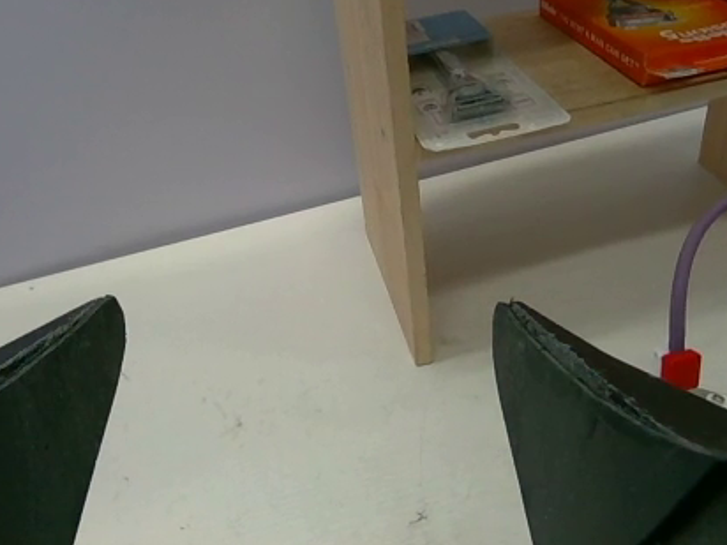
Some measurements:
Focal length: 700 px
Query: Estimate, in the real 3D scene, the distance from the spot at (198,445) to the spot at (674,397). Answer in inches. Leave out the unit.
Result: 20.2
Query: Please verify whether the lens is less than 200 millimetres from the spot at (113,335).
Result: Yes
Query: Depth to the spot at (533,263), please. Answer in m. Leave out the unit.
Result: 0.683
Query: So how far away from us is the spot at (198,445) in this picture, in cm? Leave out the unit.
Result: 56.1
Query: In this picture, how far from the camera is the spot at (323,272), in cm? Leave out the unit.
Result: 71.1
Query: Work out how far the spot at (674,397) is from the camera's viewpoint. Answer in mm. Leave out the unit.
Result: 94
